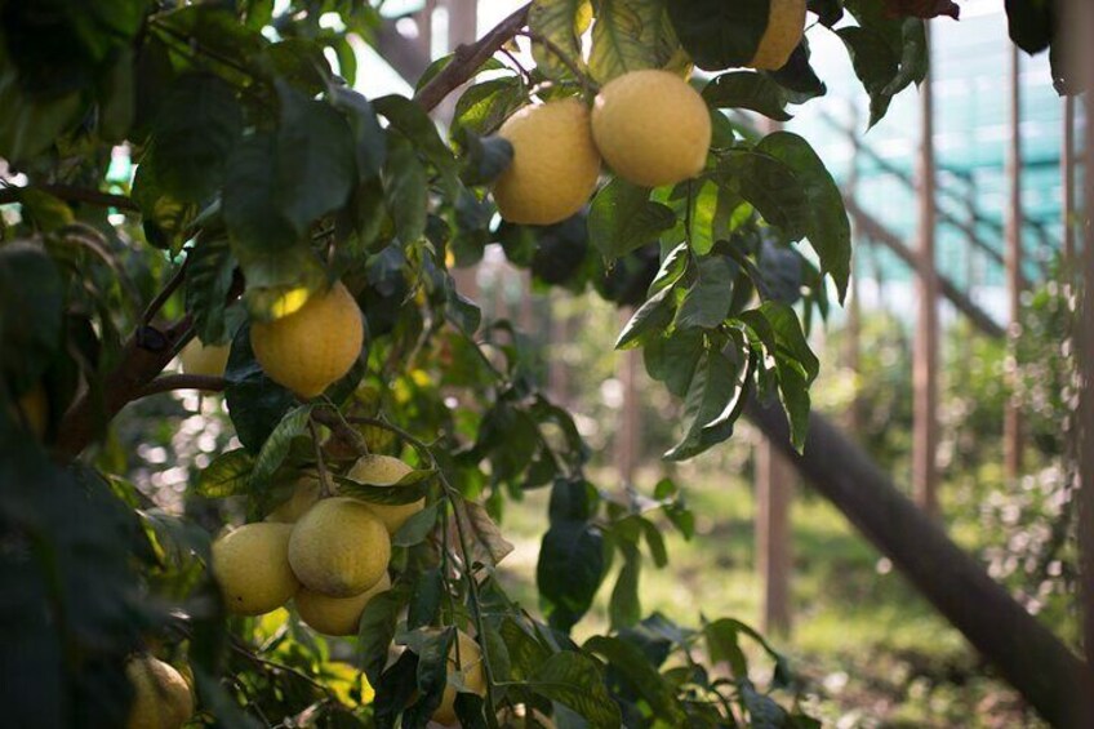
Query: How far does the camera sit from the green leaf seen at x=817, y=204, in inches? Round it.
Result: 39 in
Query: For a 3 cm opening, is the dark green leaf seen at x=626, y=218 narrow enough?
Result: no
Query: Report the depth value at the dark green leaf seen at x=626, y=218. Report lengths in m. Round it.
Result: 1.03 m
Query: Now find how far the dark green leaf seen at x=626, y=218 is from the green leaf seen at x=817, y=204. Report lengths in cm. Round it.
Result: 11 cm
